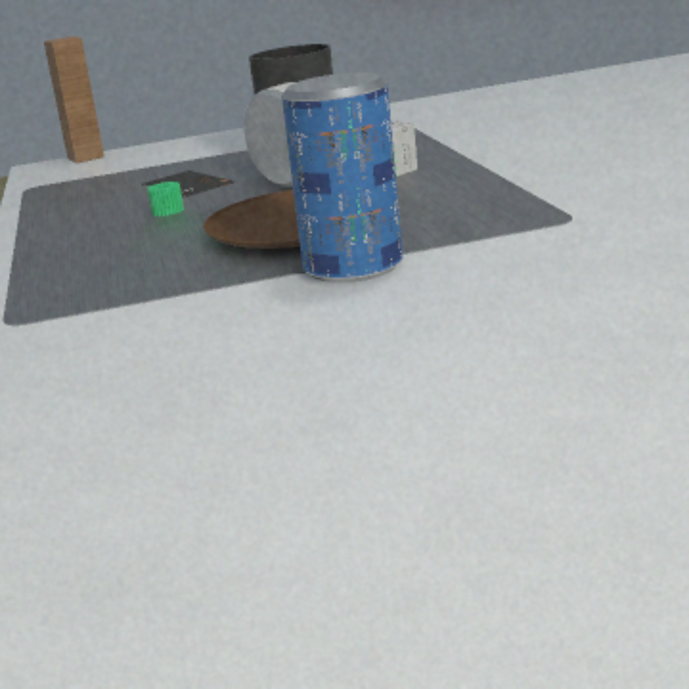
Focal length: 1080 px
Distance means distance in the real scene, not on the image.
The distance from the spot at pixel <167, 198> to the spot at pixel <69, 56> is 31.1 centimeters.
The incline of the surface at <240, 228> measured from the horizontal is 2 deg.
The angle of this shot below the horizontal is 23 deg.
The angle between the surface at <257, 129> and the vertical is 0 deg.
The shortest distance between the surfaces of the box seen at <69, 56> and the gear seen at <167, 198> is 26.9 centimeters.
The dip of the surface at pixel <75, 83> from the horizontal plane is 90 deg.
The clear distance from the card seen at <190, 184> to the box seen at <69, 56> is 16.2 centimeters.
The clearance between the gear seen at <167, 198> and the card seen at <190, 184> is 3.1 centimeters.
